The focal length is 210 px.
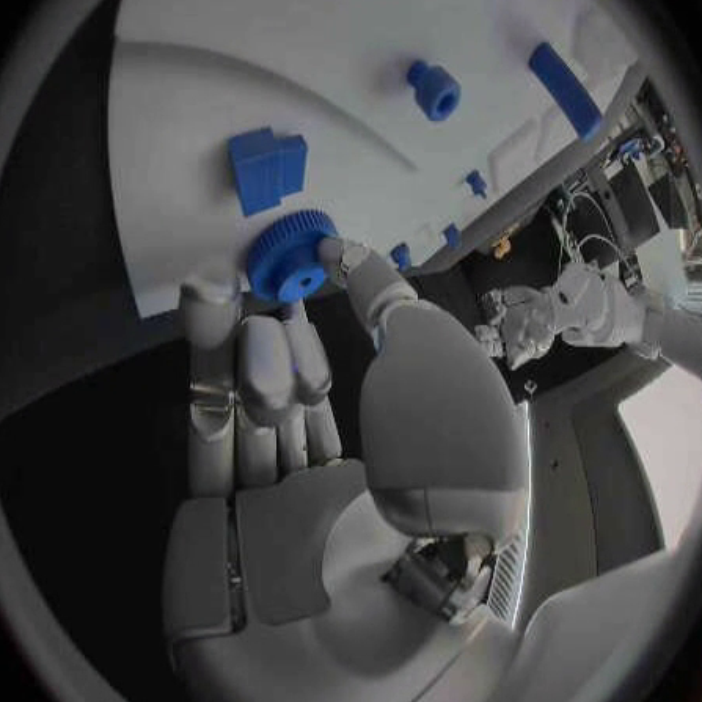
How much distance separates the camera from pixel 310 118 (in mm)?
64

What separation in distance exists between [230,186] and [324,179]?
0.163 ft

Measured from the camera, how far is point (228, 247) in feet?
0.339

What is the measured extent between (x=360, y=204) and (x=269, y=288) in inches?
3.05

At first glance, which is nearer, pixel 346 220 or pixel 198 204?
pixel 198 204

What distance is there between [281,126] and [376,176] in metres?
0.068

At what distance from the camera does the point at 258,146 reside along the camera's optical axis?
5.7cm

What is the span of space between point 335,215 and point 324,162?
43 mm

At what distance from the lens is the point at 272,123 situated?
59 mm

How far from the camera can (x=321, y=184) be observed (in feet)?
0.332

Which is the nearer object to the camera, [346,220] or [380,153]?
[380,153]

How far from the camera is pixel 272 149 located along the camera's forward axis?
0.191ft

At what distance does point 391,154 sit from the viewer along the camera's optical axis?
0.331ft

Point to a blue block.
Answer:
(267, 167)

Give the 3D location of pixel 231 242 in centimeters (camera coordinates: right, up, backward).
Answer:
(-6.8, 4.9, -10.2)

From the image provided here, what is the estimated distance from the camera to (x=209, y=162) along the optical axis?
0.057 m

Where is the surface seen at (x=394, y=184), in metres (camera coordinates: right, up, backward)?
(0.031, 0.092, -0.128)

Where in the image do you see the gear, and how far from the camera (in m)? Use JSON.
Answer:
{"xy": [292, 256], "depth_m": 0.116}

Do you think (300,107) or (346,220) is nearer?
(300,107)
